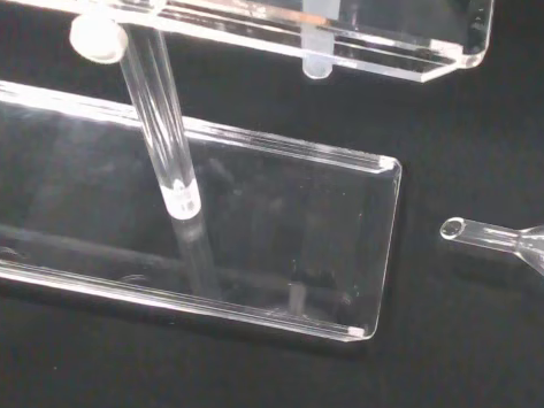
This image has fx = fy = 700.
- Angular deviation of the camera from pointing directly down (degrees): 27 deg
